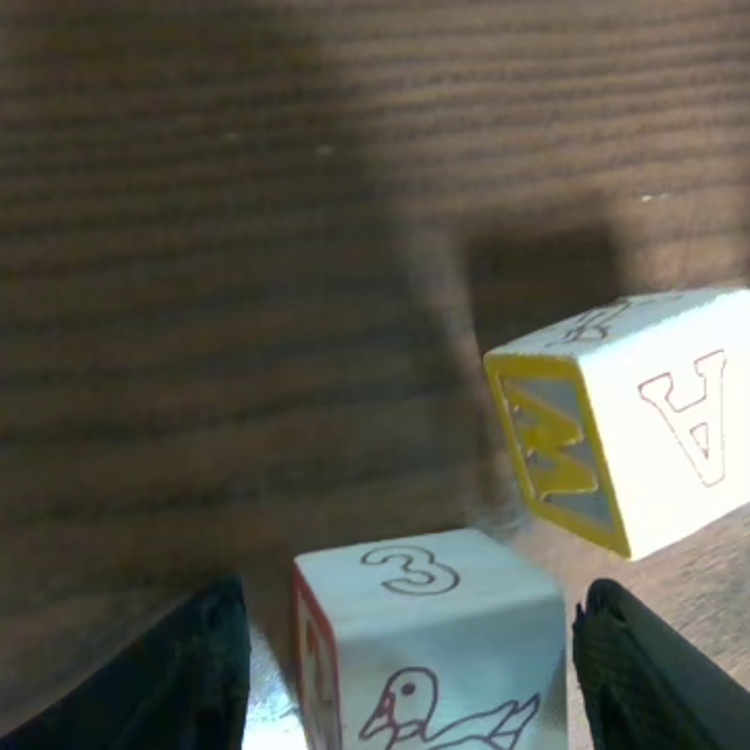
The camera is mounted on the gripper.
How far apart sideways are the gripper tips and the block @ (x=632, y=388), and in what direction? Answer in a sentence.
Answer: The sideways correction needed to align the end effector with the block @ (x=632, y=388) is 29 mm right.
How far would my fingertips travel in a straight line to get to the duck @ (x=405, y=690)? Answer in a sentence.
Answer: Measured from the fingertips, the duck @ (x=405, y=690) is 19 mm away.
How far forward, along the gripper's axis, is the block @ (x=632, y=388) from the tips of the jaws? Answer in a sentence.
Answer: Measured along the approach axis, the fingertips are short of the block @ (x=632, y=388) by 8 mm.
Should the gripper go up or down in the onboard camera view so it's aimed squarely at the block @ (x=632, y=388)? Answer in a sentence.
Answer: To be aimed dead at the block @ (x=632, y=388), I should move in my camera view up.
